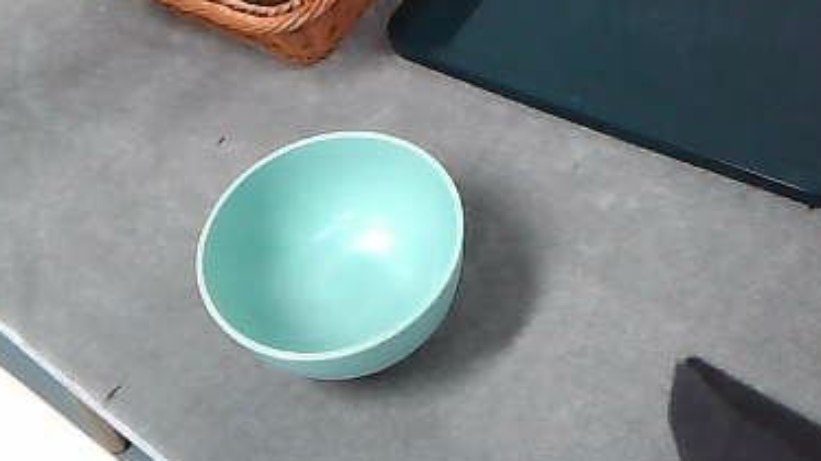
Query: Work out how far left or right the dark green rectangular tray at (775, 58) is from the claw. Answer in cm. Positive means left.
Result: -22.9
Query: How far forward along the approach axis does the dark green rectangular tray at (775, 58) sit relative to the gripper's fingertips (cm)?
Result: 36.6
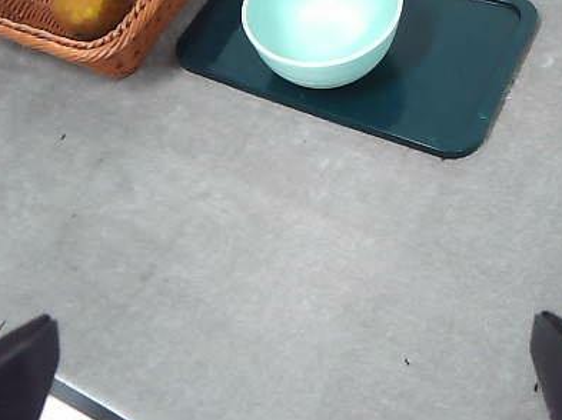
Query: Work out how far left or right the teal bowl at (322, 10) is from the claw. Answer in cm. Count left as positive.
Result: -2.3
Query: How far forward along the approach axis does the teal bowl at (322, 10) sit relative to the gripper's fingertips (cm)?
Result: 43.7
